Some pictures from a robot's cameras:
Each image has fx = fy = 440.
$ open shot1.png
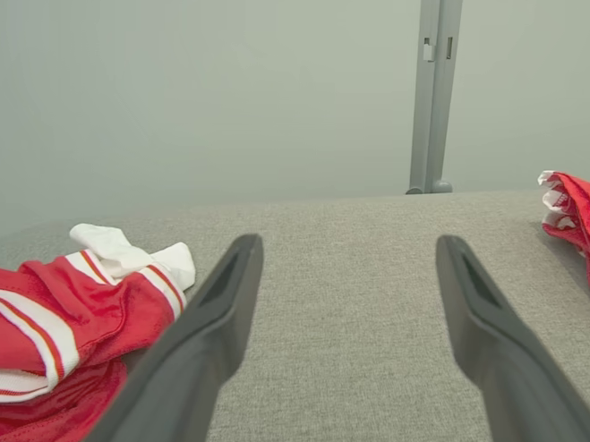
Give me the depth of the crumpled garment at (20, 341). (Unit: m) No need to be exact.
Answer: 0.24
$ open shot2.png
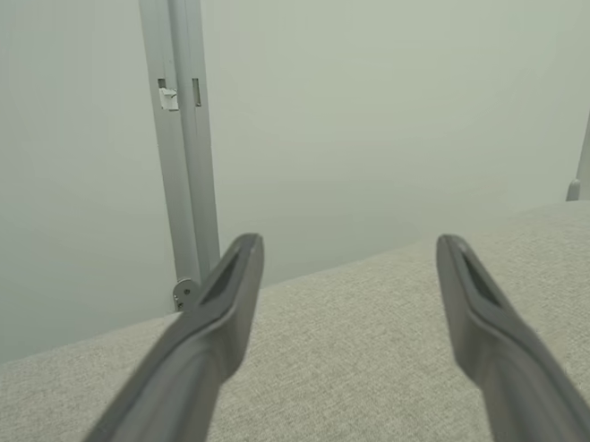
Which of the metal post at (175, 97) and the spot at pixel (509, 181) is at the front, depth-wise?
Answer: metal post at (175, 97)
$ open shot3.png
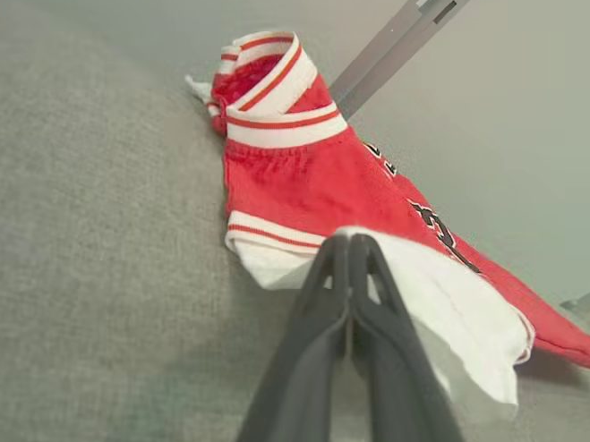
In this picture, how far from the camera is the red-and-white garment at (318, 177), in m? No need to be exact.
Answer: 0.23
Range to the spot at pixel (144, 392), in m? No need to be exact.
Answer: 0.13
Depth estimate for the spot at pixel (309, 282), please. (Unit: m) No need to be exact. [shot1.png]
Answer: 0.34
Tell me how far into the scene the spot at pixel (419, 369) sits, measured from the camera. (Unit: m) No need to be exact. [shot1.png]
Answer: 0.25
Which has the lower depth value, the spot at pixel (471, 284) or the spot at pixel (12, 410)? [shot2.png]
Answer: spot at pixel (471, 284)
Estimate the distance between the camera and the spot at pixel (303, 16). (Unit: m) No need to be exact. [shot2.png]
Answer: 0.61
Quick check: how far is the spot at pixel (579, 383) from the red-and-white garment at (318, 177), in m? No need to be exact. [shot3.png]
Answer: 0.37
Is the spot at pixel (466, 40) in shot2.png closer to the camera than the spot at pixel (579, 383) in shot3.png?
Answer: no
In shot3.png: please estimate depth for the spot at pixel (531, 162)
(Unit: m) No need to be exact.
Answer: 0.76
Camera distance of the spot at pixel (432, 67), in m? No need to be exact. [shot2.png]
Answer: 0.74
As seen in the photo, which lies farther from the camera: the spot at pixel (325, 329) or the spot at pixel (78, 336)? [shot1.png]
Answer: spot at pixel (325, 329)
